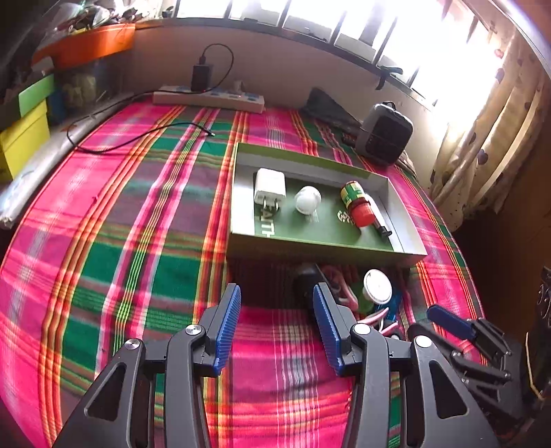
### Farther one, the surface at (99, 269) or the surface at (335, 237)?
The surface at (335, 237).

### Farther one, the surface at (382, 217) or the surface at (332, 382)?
The surface at (382, 217).

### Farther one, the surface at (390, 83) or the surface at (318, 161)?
The surface at (390, 83).

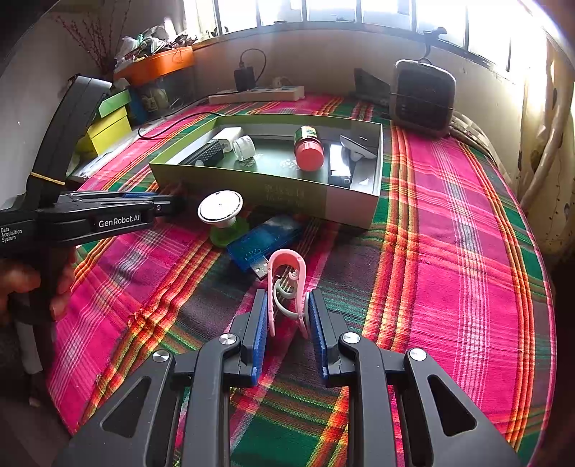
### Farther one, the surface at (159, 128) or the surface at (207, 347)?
The surface at (159, 128).

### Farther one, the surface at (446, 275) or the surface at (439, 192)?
The surface at (439, 192).

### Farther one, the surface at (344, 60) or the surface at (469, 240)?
The surface at (344, 60).

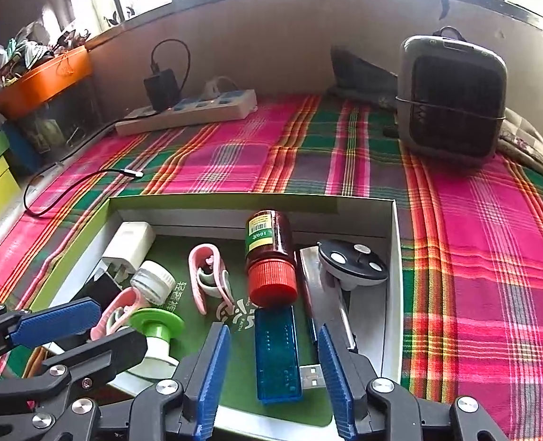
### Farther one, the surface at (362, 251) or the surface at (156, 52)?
The surface at (156, 52).

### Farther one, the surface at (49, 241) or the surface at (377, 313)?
The surface at (49, 241).

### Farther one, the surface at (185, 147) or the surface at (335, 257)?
The surface at (185, 147).

